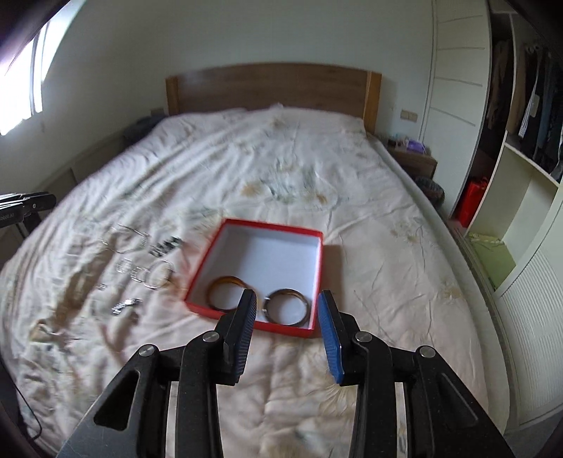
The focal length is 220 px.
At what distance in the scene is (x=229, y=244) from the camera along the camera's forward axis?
0.437 m

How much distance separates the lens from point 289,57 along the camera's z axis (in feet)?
4.198

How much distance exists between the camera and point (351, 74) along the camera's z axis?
130.2cm

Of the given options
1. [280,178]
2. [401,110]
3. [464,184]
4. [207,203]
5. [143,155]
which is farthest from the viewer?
[401,110]

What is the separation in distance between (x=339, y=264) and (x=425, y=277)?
18.1 cm

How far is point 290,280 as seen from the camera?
387mm

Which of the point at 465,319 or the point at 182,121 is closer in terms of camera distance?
the point at 465,319

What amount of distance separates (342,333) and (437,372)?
4.4 centimetres

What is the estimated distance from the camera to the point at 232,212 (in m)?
0.528

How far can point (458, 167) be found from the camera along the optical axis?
110.7 centimetres

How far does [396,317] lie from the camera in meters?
0.311

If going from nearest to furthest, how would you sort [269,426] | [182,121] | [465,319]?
[269,426] → [465,319] → [182,121]

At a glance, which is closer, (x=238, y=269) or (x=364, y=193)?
(x=238, y=269)

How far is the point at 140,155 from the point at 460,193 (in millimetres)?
2052

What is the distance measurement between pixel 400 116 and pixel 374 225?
168.9 cm

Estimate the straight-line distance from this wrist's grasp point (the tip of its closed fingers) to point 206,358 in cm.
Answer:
7.1

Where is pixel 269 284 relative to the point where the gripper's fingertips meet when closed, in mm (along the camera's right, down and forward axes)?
(-31, 41, 250)

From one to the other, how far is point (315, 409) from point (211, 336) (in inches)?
9.65

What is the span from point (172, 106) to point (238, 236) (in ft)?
6.276

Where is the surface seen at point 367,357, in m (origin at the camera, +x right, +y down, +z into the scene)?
(0.029, 0.042, 0.066)

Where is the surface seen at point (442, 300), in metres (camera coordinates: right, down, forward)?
(0.291, 0.113, 0.319)

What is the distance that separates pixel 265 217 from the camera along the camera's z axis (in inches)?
20.28

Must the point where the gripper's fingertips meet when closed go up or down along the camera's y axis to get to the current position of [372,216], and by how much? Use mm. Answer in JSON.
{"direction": "up", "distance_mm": 98}

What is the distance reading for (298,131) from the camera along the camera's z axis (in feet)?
3.761

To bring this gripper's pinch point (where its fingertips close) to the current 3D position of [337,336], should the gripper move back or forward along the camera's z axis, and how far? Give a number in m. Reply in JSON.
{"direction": "back", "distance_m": 0.049}

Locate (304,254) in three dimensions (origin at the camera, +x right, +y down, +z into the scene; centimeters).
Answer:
(3.5, 2.9, 43.0)

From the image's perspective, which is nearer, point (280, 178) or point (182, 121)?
point (280, 178)
